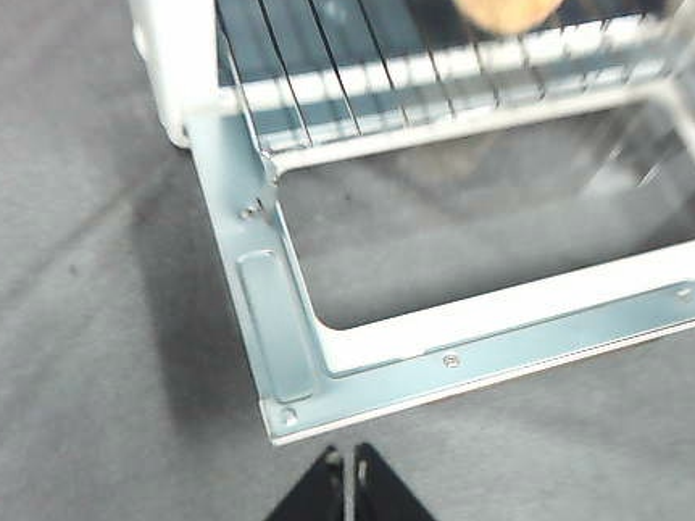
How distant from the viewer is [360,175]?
404mm

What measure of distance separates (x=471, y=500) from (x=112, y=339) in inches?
7.23

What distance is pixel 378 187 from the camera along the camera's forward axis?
401 mm

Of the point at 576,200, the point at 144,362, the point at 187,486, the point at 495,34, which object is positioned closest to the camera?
the point at 187,486

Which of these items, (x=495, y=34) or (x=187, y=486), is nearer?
(x=187, y=486)

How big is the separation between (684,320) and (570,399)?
6.5 centimetres

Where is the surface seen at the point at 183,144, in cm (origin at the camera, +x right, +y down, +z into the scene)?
(-8.1, -5.7, 36.4)

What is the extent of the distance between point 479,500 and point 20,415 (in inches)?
8.28

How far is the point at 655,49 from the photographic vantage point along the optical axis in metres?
0.423

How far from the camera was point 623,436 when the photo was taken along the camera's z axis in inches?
13.96

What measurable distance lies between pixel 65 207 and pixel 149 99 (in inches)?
3.11

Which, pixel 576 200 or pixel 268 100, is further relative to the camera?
pixel 576 200

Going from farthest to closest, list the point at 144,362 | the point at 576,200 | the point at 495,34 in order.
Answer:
the point at 576,200 → the point at 495,34 → the point at 144,362

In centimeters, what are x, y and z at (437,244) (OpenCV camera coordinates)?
(4.8, -0.9, 38.9)

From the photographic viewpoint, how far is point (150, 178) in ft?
1.269

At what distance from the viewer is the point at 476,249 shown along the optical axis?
391 mm

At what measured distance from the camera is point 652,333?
1.093ft

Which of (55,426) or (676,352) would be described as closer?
(55,426)

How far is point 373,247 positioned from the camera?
38.4cm

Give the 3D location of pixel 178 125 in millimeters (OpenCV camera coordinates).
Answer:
(-80, -64, 349)

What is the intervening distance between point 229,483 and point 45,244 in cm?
14.9

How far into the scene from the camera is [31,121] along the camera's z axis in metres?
0.392

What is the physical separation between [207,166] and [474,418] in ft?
0.573
